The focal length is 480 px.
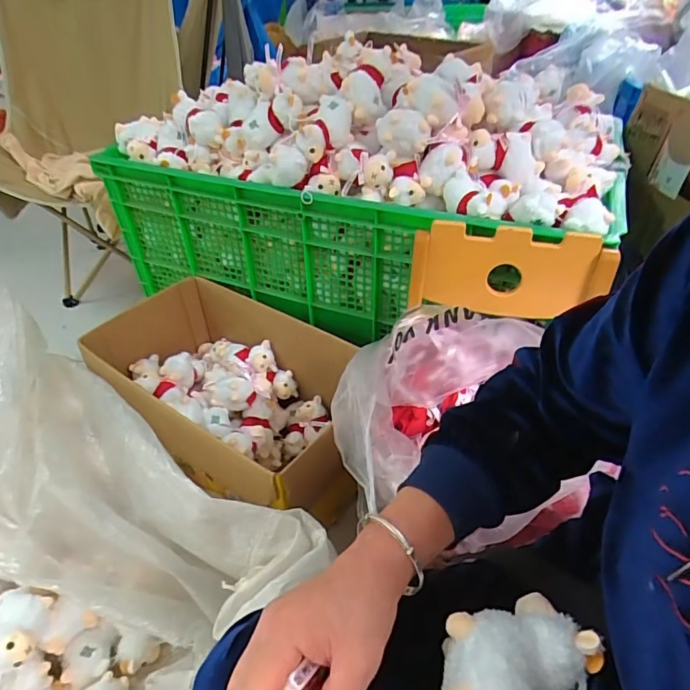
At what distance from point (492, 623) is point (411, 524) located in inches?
3.29

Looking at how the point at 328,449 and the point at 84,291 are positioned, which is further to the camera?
the point at 84,291

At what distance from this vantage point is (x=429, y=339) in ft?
2.452

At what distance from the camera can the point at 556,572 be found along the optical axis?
0.393m

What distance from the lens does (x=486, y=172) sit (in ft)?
2.593

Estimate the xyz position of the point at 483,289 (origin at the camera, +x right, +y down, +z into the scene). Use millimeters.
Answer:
(211, -85, 727)

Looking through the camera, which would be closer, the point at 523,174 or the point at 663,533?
the point at 663,533

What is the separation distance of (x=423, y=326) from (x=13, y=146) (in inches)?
49.29

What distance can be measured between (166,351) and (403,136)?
679 mm

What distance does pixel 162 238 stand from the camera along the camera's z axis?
1043mm

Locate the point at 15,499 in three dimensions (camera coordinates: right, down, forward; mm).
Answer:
(-480, 226, 694)

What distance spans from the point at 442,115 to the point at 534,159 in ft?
0.552

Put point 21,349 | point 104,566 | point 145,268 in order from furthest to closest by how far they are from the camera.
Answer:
point 145,268 → point 21,349 → point 104,566

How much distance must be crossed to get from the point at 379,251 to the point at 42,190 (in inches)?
37.53

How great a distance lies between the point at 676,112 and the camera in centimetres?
89.0

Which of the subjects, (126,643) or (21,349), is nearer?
(126,643)

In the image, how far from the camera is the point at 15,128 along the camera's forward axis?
54.08 inches

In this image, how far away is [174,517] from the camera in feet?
2.227

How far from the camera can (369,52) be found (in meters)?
0.804

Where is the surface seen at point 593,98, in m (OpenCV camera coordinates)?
(0.467, -0.465, 0.896)

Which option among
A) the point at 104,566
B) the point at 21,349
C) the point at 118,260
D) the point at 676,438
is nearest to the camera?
the point at 676,438

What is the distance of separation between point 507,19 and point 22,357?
2227 mm

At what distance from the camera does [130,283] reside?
4.812ft
